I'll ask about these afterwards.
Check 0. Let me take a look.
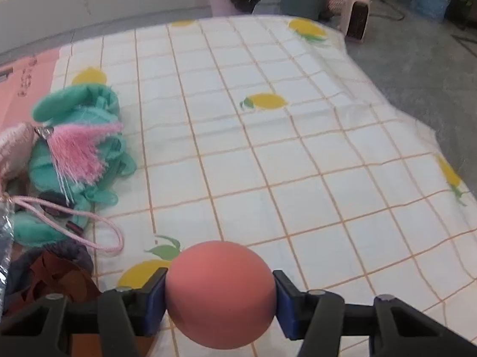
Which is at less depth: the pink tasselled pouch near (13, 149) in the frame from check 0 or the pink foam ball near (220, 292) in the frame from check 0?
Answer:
pink foam ball
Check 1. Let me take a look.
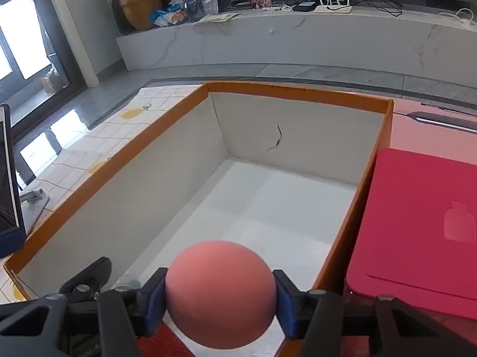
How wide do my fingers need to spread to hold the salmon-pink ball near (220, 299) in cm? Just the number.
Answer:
4.2
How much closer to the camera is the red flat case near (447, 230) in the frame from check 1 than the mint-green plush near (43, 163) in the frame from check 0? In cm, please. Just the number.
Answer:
10.3
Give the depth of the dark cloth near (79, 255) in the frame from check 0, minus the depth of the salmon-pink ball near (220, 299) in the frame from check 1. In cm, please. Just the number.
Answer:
9.7
